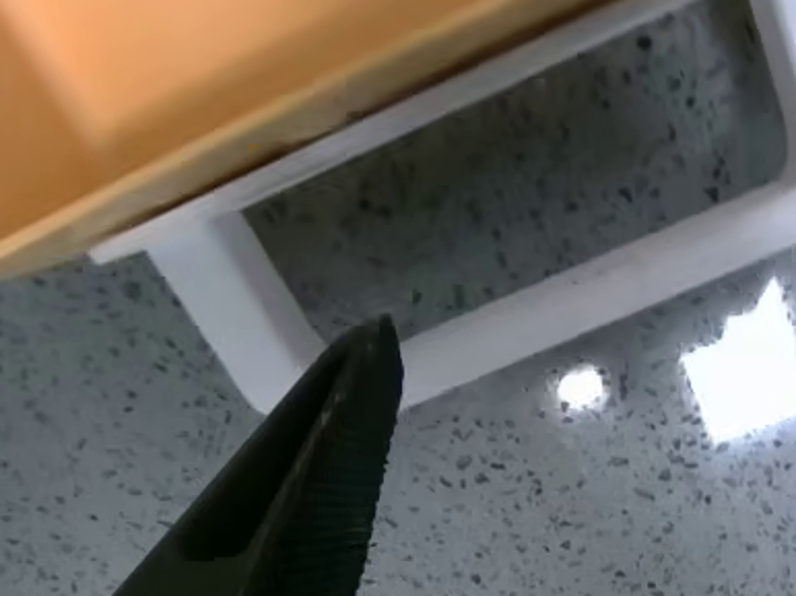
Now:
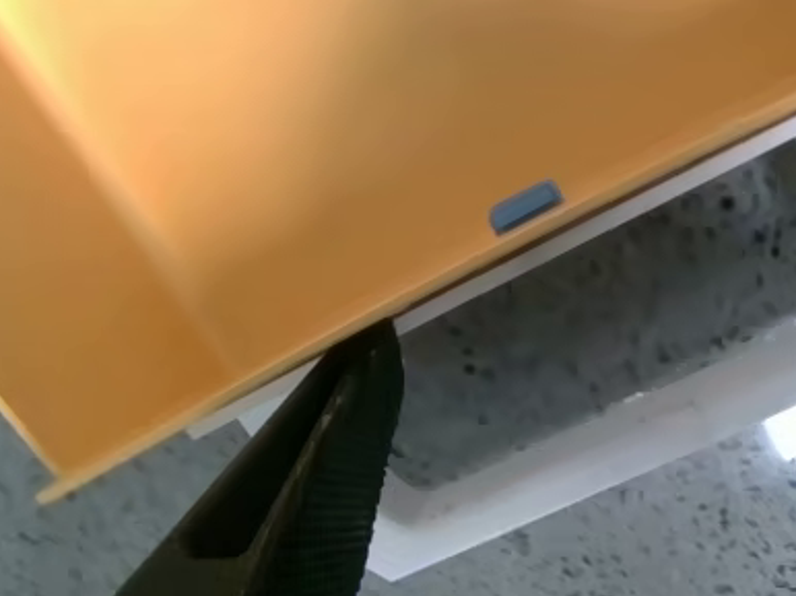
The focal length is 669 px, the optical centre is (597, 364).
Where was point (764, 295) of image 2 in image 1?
[675, 148]
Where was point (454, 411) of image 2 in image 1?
[347, 250]
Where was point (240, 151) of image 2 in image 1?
out of view
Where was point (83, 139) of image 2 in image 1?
out of view
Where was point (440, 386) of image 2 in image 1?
[332, 221]
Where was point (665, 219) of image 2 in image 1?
[579, 56]
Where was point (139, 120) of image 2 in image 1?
out of view
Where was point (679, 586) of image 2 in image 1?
[574, 457]
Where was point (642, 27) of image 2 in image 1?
out of view
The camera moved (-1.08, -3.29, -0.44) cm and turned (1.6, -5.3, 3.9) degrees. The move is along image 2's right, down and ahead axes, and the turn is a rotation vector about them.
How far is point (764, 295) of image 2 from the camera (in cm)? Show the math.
Match in image 1: (675, 148)
Lens distortion: small
Corrected for the turn = (675, 148) rotated by (-1.6, 5.3, -3.9) degrees = (723, 159)
Disparity in y = 159 - 295 = -136 px
Pixels from centre = 159 - 364 = -205 px
Depth = (focal length * move down - pixels from centre * move ahead) / disparity = (669 * (-3.29) - (-205) * (-0.44)) / (-136) = (-2201.01 - 90.2) / (-136) = -2291.21 / (-136) = 16.8 cm
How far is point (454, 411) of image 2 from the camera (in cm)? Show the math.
Match in image 1: (347, 250)
Lens distortion: small
Corrected for the turn = (347, 250) rotated by (-1.6, 5.3, -3.9) degrees = (410, 287)
Disparity in y = 287 - 411 = -124 px
Pixels from centre = 287 - 364 = -77 px
Depth = (focal length * move down - pixels from centre * move ahead) / disparity = (669 * (-3.29) - (-77) * (-0.44)) / (-124) = (-2201.01 - 33.88) / (-124) = -2234.89 / (-124) = 18.0 cm
